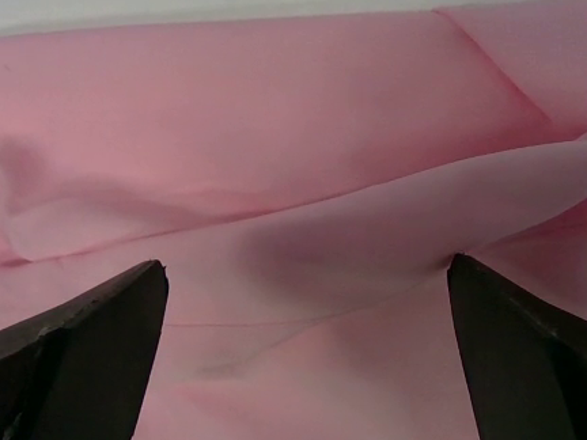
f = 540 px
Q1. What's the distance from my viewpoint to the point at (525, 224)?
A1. About 6.0 inches.

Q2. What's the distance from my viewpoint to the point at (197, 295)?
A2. About 8.6 inches.

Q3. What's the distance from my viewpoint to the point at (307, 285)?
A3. About 7.7 inches.

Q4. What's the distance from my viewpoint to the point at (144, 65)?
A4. About 8.8 inches.

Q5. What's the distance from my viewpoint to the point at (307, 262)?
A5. About 7.5 inches.

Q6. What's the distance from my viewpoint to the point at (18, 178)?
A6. About 10.5 inches.

